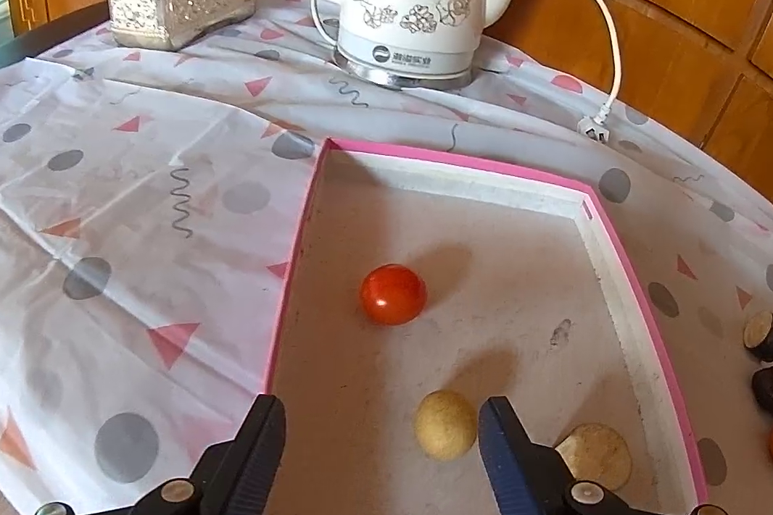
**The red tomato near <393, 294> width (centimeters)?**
3.1

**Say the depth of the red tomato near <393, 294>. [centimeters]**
20.0

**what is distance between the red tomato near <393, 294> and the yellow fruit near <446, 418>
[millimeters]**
63

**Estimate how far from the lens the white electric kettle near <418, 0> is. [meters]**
0.339

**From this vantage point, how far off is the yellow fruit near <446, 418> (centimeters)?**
16.2

